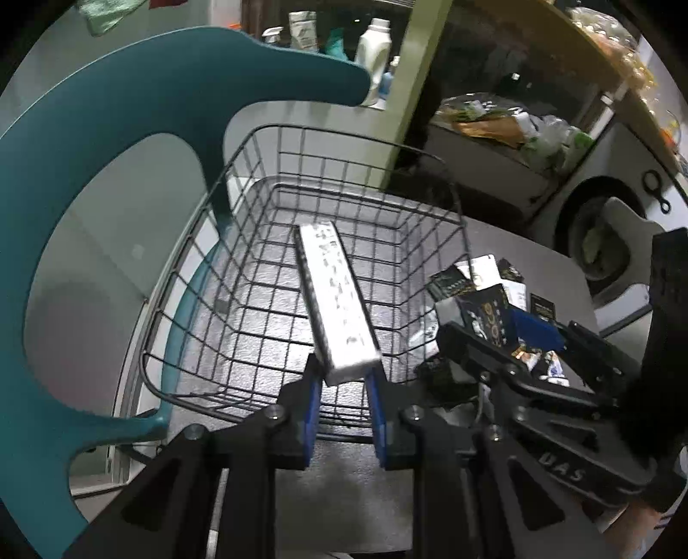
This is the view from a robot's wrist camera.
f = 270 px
Query: Does the surface at (418, 198) fall at a range of less than 40 cm from the camera? Reply YES or NO.
Result: NO
Query: Work out whether the surface at (484, 130) or the surface at (353, 430) is the more distant one.
Result: My answer is the surface at (484, 130).
Query: I'm trying to tell which is farther from the camera, the surface at (359, 474) or the surface at (523, 424).
Result: The surface at (359, 474) is the more distant one.
Query: How much distance separates the camera from the surface at (532, 259)? (Unit: centimeters)
Result: Somewhere near 38.3 cm.
Query: Give me the direct distance from the surface at (359, 474) to the surface at (353, 430). (Unit: centimeters)
Result: ~4.8 cm
Query: Is the surface at (280, 115) less than 100 cm out from the lens? Reply YES or NO.
Result: YES
